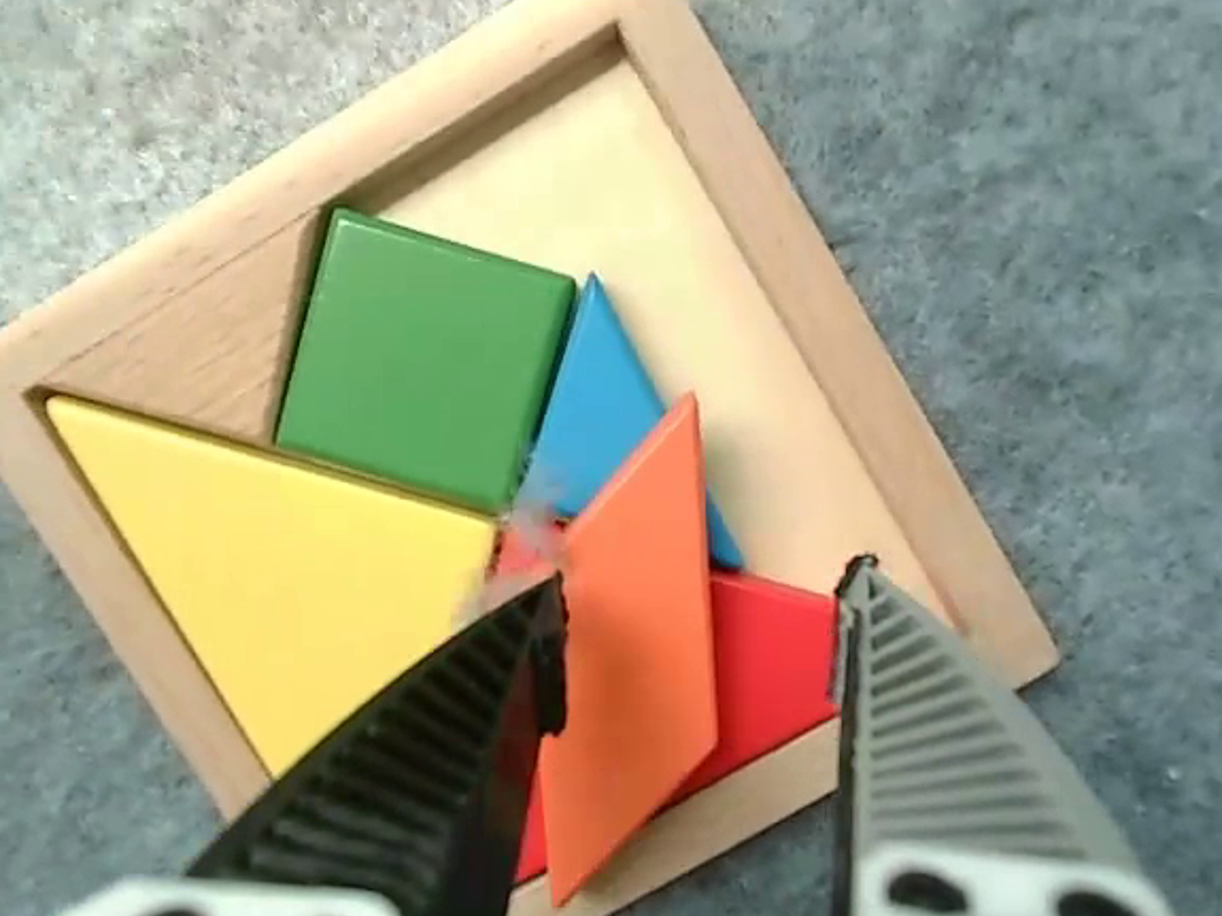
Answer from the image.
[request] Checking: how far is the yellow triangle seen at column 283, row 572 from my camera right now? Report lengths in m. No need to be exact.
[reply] About 0.14 m.
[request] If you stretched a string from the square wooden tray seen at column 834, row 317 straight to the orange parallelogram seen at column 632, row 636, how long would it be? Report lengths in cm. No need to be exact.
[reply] About 5 cm.
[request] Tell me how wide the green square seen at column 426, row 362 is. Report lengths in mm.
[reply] About 36 mm.
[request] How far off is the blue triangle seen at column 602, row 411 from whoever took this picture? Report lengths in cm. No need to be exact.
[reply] About 14 cm.
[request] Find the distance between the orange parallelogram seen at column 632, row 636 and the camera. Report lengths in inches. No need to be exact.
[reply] About 5 in.
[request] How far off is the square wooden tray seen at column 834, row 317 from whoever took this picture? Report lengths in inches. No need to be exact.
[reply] About 5 in.
